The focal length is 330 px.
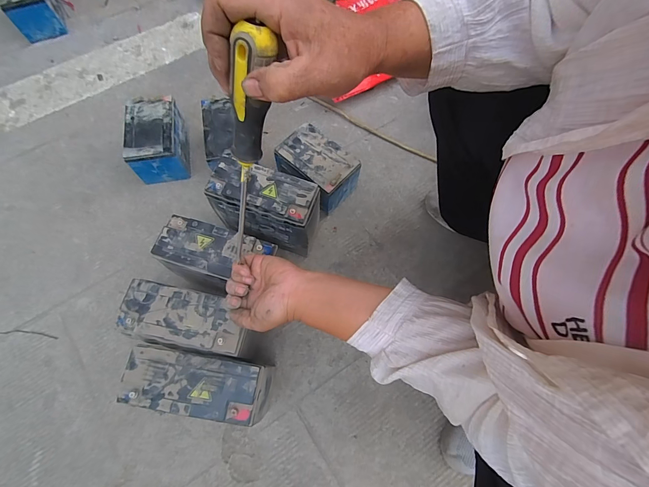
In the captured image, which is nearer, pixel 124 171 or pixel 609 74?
pixel 609 74

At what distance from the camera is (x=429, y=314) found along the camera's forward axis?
0.313 meters

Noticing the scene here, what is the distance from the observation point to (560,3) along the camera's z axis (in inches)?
9.78

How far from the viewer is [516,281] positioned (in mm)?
237

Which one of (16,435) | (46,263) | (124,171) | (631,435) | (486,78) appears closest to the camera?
(631,435)

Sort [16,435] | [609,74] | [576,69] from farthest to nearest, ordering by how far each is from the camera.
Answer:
[16,435] > [576,69] > [609,74]

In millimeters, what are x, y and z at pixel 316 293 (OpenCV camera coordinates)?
(-9, 55, 363)

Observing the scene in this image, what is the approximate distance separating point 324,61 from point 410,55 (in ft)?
0.277

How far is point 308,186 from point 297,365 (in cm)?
32.5

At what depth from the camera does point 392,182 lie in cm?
74.6

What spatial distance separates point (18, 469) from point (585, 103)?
0.889 metres

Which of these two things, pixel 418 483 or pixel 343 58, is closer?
pixel 343 58

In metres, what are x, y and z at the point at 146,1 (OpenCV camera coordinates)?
(-0.540, -0.734, 0.988)

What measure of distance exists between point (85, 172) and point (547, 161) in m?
0.893

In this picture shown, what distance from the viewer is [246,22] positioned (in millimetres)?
211

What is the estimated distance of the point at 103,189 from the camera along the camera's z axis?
74.2 centimetres

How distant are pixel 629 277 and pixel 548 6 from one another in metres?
0.216

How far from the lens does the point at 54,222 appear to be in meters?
0.710

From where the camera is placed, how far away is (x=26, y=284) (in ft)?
2.162

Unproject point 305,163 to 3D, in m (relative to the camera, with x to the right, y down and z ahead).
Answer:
(-0.038, -0.158, 0.645)

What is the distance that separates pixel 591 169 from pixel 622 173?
0.020m

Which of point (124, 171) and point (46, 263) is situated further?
point (124, 171)

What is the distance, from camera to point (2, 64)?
2.932 feet
